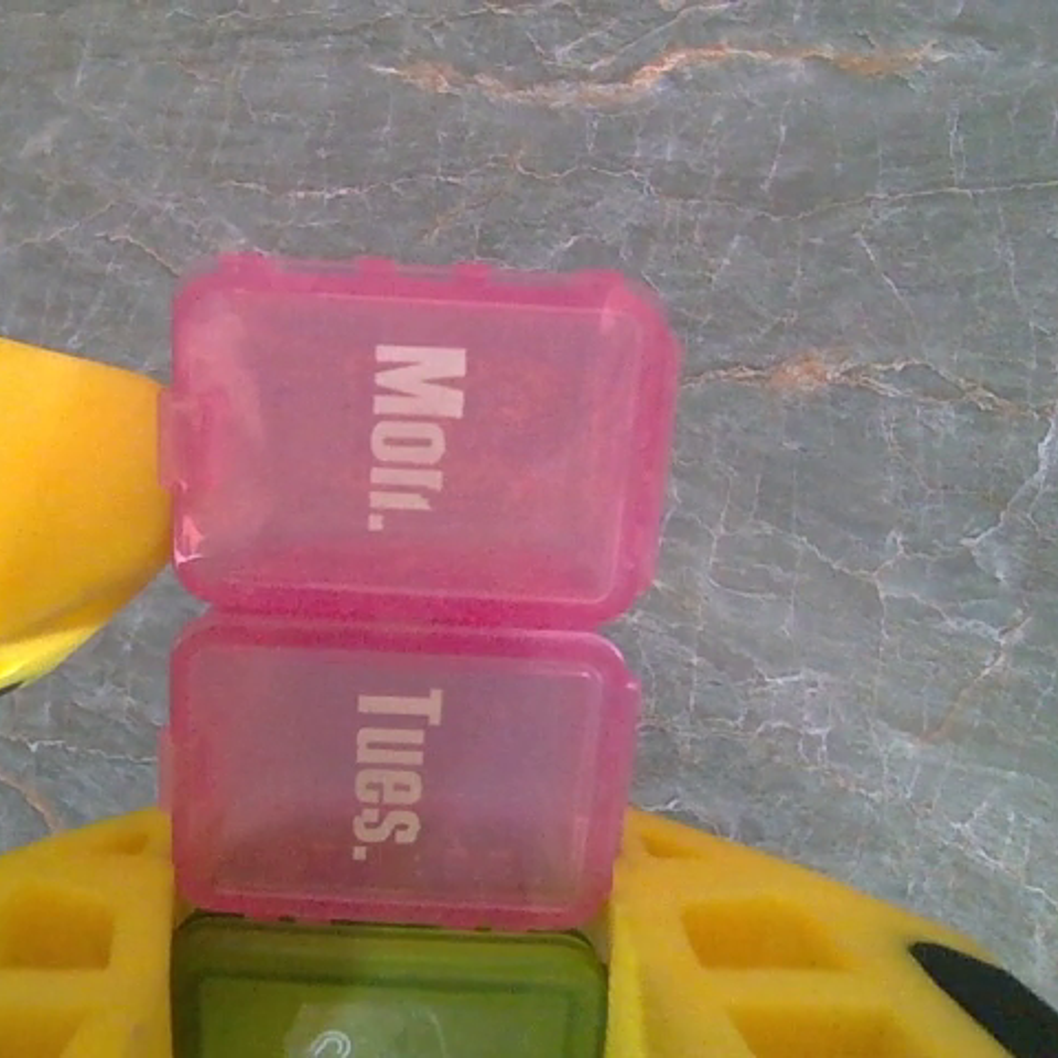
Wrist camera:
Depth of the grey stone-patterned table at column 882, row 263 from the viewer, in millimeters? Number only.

241

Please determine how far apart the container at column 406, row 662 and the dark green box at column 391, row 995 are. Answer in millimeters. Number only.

30

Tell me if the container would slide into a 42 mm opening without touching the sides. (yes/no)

yes

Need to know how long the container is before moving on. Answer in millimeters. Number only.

40

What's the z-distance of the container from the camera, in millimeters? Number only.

71

